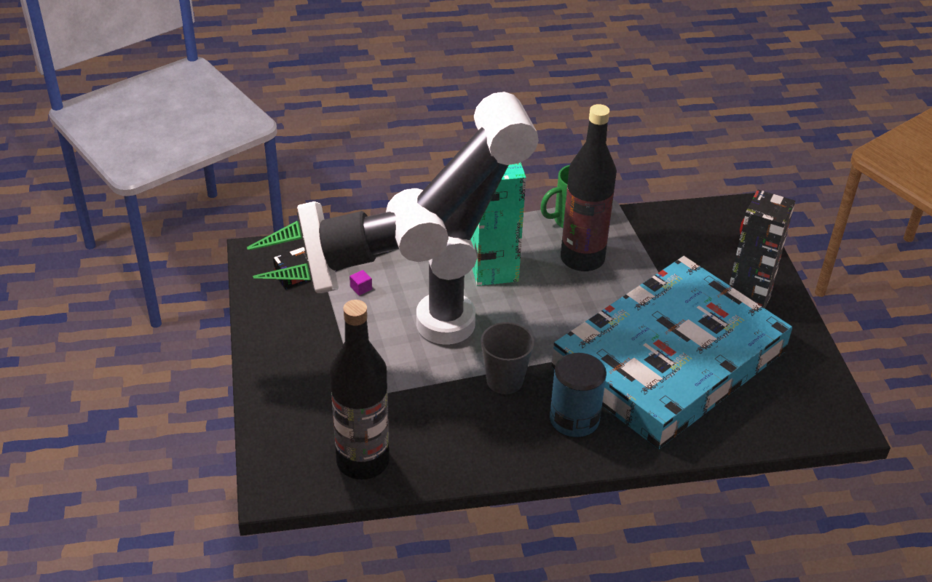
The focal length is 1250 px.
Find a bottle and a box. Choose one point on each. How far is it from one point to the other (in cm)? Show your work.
Bottle: pixel (589, 198), depth ≈ 200.0 cm
Box: pixel (761, 246), depth ≈ 194.1 cm
Offset across the image ≈ 27.2 cm
Depth offset = 200.0 - 194.1 = 5.9 cm
Total distance = √(offset across the image² + depth offset²) = √(27.2² + 5.9²) = 27.8 cm
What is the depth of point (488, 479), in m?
1.782
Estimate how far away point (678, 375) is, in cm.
186.1
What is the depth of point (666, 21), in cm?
438.7
